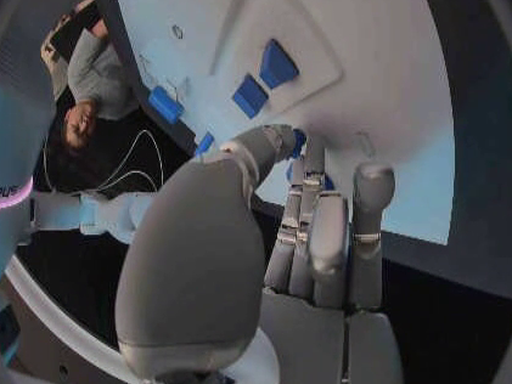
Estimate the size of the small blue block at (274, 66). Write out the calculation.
Physical size ≈ 1.8 cm
Endpoints: (264, 53), (286, 81)
Apparent size = √((286 − 264)² + (81 − 53)²) = 36 px
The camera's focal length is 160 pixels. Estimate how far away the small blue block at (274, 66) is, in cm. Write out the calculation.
Distance = focal length × physical size / apparent size = 160 × 1.8 / 36 = 8.0 cm
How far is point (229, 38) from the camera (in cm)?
10.0
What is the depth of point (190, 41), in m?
0.112
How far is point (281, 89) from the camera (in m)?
0.105
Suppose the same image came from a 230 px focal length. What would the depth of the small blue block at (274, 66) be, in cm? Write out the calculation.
Distance = focal length × physical size / apparent size = 230 × 1.8 / 36 = 11.5 cm
